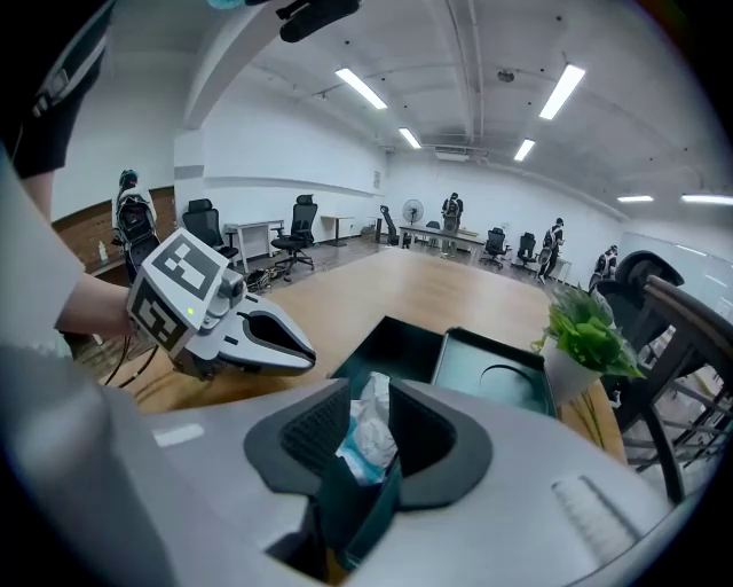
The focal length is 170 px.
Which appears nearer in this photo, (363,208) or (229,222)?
(229,222)

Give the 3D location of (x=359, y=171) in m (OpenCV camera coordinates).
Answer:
(-0.175, -3.160, 3.947)

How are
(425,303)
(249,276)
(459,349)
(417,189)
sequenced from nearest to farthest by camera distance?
(459,349) → (425,303) → (249,276) → (417,189)

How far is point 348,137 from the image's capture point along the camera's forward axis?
10.581 feet

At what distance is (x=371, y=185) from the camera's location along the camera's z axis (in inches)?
177.70

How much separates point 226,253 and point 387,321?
2.448 meters

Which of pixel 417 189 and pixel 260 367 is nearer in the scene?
pixel 260 367

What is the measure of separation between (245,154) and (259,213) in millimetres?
1015

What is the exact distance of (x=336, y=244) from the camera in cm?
418.3

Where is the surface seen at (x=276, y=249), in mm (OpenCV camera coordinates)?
(-1744, -856, 3111)

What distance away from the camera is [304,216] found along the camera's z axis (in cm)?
251.3

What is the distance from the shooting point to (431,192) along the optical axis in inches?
179.42

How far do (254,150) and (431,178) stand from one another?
456.0 centimetres

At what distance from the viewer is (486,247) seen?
161.49 inches

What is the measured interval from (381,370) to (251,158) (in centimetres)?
339.2

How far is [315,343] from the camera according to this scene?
27.2 centimetres

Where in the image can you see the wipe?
(367, 436)

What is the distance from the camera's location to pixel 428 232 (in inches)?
89.98
